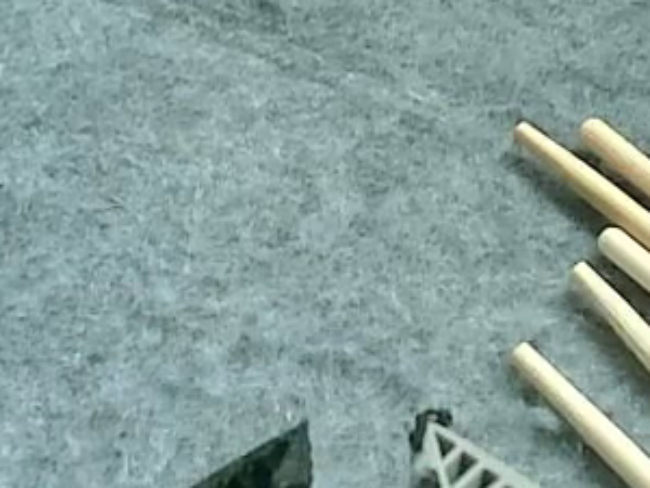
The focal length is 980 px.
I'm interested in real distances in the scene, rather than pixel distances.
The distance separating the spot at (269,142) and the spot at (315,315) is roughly 4.0 cm.
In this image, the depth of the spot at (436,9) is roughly 20.9 cm.
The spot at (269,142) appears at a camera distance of 19.8 cm.
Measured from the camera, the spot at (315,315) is 17.9 cm away.
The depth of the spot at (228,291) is 18.3 cm.
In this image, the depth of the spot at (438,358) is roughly 17.3 cm.
